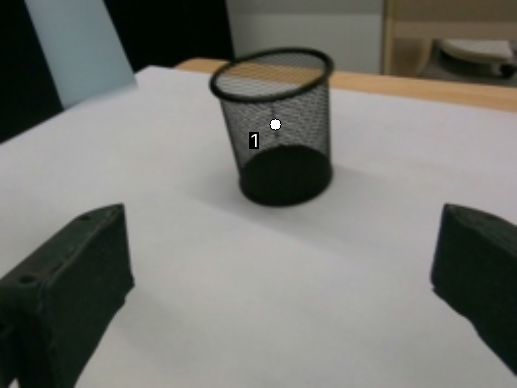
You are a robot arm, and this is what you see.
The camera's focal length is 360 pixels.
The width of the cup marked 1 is 7.8 centimetres.
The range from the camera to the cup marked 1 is 24.1 centimetres.
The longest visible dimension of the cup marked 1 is 12.6 centimetres.
